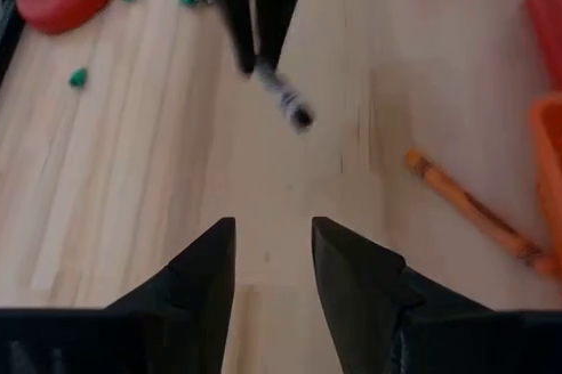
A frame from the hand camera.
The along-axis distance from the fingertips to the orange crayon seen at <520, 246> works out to 5 centimeters.
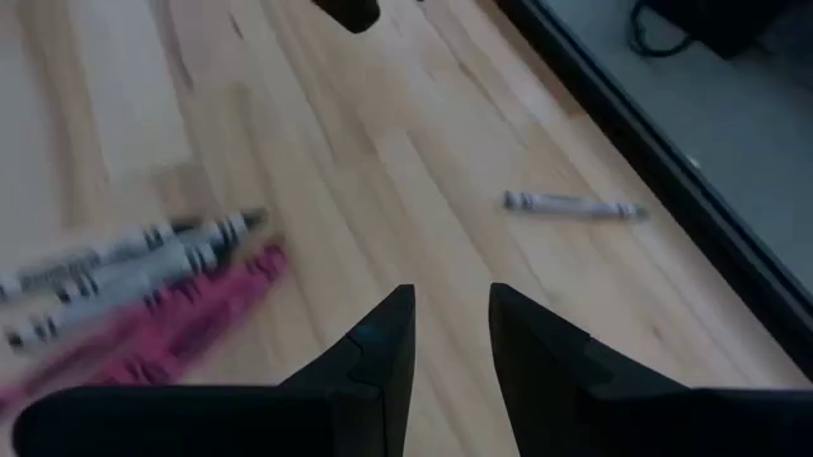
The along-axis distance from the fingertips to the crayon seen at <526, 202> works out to 14 centimeters.
